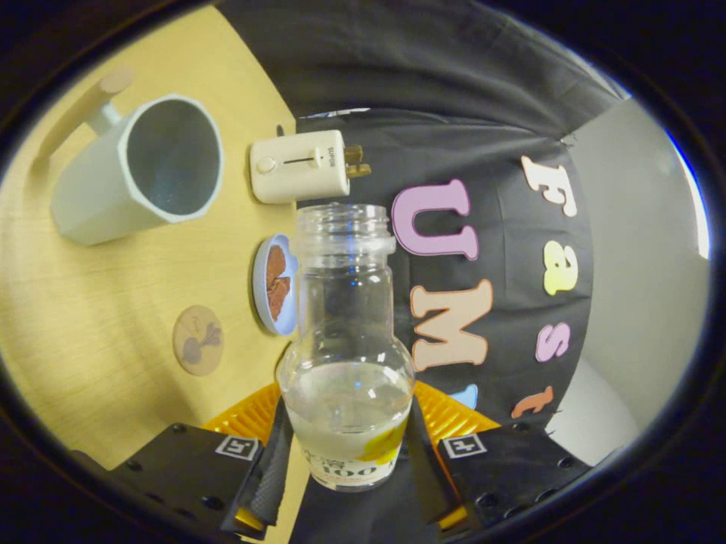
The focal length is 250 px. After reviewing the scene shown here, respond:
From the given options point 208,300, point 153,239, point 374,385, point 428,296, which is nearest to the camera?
point 374,385

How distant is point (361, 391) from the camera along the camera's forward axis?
0.283 feet

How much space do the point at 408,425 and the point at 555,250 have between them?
3.828 ft

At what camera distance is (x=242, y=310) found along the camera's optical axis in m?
0.35

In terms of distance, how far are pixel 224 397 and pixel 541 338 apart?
1152 millimetres

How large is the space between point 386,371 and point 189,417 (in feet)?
0.78

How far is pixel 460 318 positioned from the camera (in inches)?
32.68

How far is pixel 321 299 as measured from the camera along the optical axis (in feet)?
0.30

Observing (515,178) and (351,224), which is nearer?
(351,224)

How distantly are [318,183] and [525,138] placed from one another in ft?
4.04

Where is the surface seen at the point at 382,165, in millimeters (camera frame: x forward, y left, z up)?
(859, -76, 466)

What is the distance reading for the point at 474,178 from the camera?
867 mm

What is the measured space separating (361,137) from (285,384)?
1031 mm

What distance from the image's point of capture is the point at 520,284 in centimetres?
85.1

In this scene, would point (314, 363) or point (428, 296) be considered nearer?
point (314, 363)

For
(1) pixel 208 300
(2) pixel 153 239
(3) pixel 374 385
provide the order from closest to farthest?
(3) pixel 374 385
(2) pixel 153 239
(1) pixel 208 300

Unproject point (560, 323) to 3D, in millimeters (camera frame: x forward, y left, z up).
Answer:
(859, -922, -258)

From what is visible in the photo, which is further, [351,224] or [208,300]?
[208,300]

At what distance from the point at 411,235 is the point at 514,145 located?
2.660 ft

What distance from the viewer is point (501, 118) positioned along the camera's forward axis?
32.23 inches

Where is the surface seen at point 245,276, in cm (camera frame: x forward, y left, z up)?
(37.6, 19.3, -0.8)

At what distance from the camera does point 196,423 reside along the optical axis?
0.17m

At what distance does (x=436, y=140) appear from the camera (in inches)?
34.23
